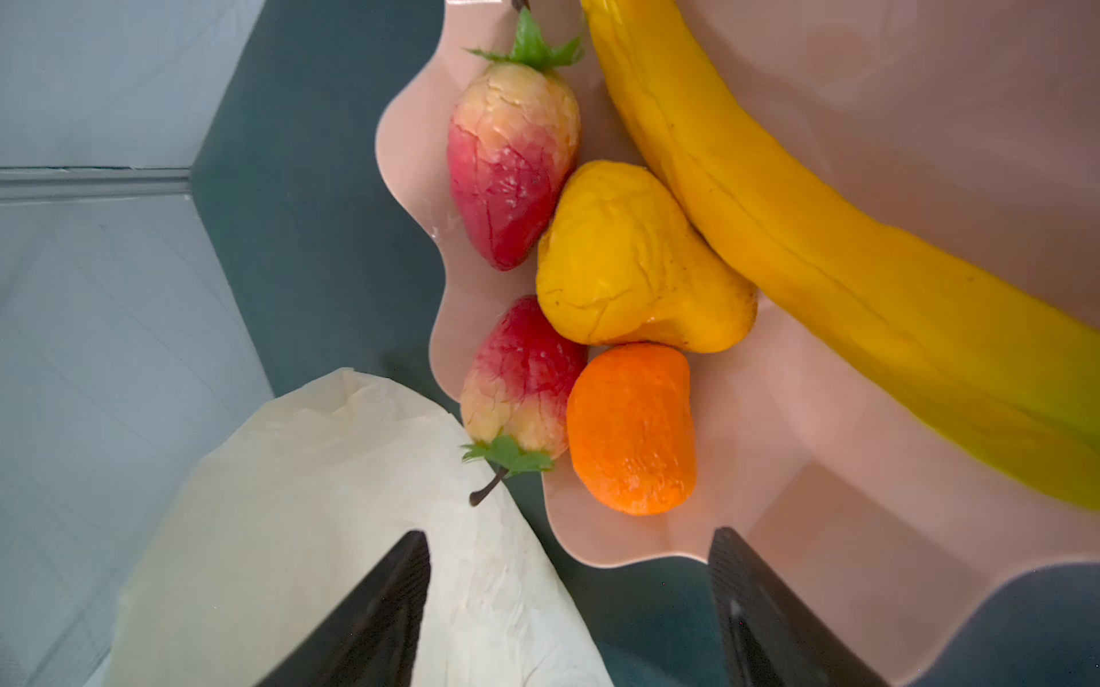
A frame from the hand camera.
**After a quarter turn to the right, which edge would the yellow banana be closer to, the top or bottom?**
bottom

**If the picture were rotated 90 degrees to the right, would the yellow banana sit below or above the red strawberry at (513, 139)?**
below

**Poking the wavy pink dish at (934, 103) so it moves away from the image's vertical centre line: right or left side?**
left

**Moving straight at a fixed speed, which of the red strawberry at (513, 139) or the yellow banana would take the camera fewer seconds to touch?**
the yellow banana

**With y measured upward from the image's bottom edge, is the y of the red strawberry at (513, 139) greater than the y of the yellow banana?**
yes

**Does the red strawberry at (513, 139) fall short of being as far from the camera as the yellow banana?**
no

